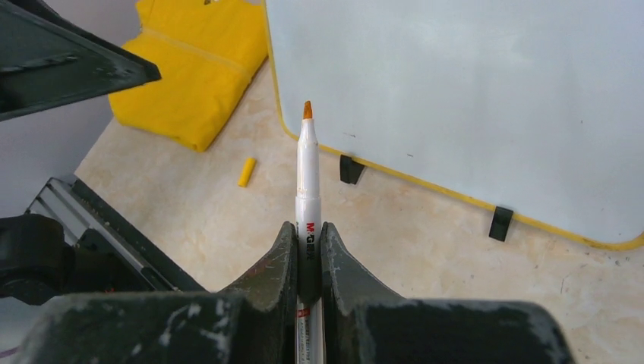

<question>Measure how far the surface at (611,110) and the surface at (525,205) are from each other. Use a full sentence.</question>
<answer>The surface at (525,205) lies at a distance from the surface at (611,110) of about 0.088 metres.</answer>
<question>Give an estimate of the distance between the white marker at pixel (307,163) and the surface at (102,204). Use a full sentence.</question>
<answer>Measured point to point, the white marker at pixel (307,163) and the surface at (102,204) are 0.571 metres apart.</answer>
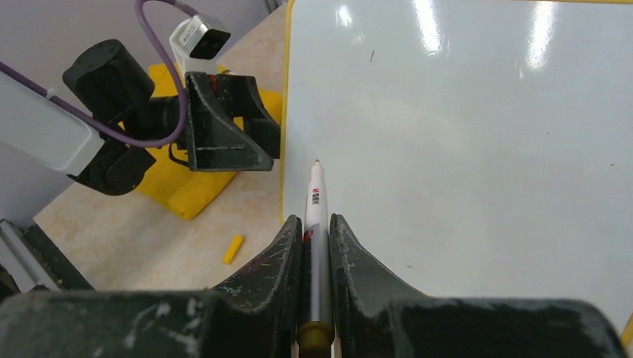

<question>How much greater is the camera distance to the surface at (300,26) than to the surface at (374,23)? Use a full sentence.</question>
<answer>The surface at (300,26) is more remote from the camera than the surface at (374,23) by 0.047 metres.</answer>
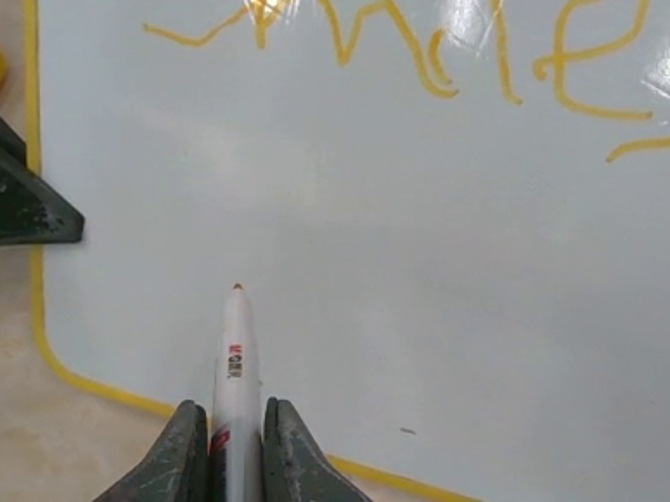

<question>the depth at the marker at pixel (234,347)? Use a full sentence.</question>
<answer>From where the picture was taken, the marker at pixel (234,347) is about 0.174 metres away.</answer>
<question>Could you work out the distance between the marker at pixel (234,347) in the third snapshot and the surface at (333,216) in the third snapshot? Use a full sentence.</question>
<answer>Measured point to point, the marker at pixel (234,347) in the third snapshot and the surface at (333,216) in the third snapshot are 0.108 metres apart.</answer>
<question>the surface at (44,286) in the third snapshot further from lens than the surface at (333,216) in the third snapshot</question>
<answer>Yes.</answer>
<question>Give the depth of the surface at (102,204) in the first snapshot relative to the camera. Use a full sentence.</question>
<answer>The camera sees the surface at (102,204) in the first snapshot at a depth of 0.555 metres.</answer>
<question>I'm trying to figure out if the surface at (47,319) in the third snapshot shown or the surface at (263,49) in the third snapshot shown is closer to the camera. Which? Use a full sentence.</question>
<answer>Of the surface at (47,319) in the third snapshot shown and the surface at (263,49) in the third snapshot shown, the lower depth value goes to the surface at (263,49) in the third snapshot shown.</answer>
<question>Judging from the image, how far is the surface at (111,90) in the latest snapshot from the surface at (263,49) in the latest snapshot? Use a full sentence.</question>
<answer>Between the surface at (111,90) in the latest snapshot and the surface at (263,49) in the latest snapshot, the distance is 0.064 metres.</answer>
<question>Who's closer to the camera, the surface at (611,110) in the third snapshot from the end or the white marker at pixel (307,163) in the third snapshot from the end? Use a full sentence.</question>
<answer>Comparing the surface at (611,110) in the third snapshot from the end and the white marker at pixel (307,163) in the third snapshot from the end, the smaller distance from the camera belongs to the white marker at pixel (307,163) in the third snapshot from the end.</answer>
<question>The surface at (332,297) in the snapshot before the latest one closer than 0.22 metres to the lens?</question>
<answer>Yes.</answer>
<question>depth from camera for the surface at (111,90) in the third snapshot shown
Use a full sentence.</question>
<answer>Measured from the camera, the surface at (111,90) in the third snapshot shown is 0.282 metres away.</answer>
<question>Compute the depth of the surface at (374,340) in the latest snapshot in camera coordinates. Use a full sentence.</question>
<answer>The surface at (374,340) in the latest snapshot sits 0.284 metres from the camera.</answer>
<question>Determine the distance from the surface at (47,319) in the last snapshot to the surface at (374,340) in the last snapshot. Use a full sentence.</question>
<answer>The distance separating the surface at (47,319) in the last snapshot and the surface at (374,340) in the last snapshot is roughly 0.150 metres.</answer>
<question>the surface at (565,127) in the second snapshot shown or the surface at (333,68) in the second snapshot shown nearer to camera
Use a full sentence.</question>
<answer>The nearer to the camera, of the surface at (565,127) in the second snapshot shown and the surface at (333,68) in the second snapshot shown, is the surface at (565,127) in the second snapshot shown.</answer>
